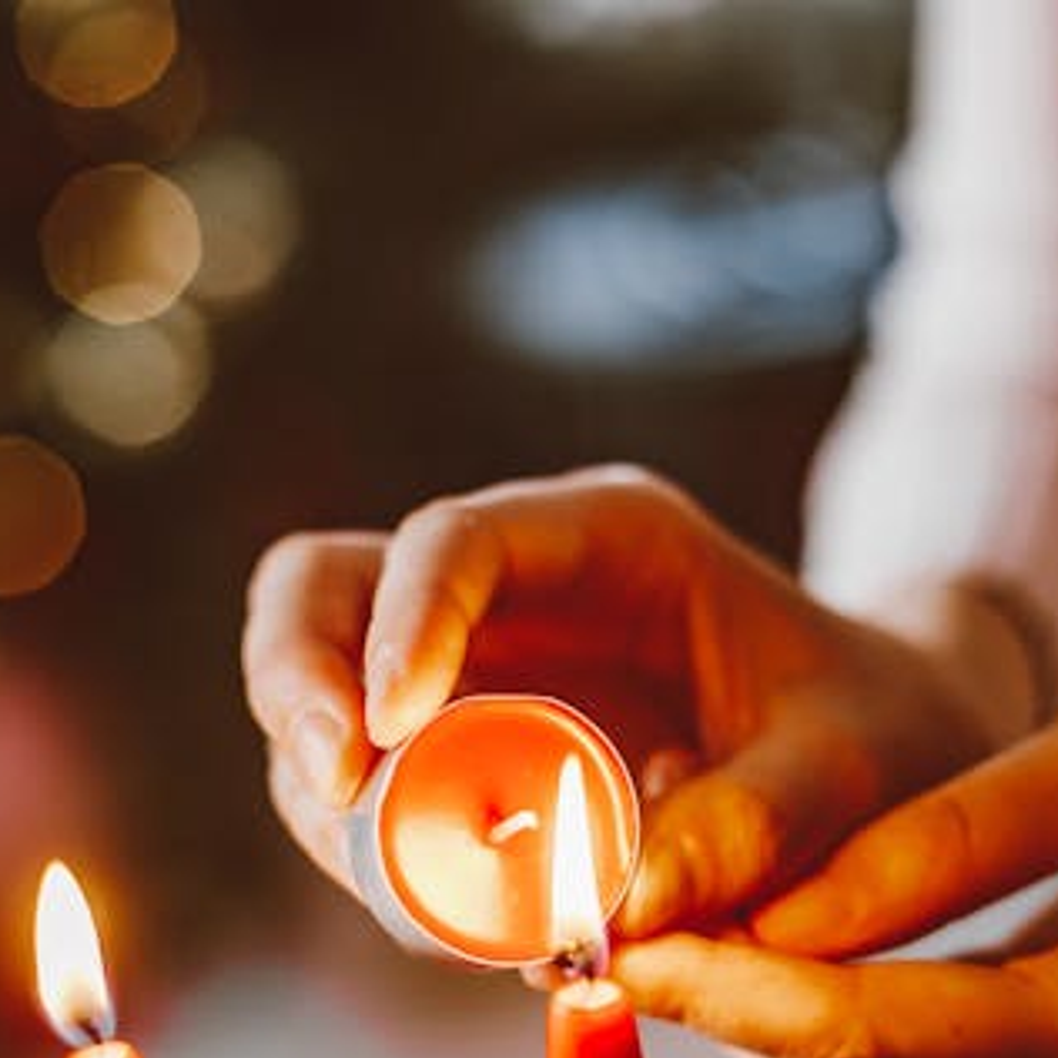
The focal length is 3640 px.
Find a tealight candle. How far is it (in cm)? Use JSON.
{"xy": [487, 828], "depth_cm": 49.8}
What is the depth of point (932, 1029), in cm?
50.9
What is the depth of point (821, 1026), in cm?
49.9
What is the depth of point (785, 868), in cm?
53.5
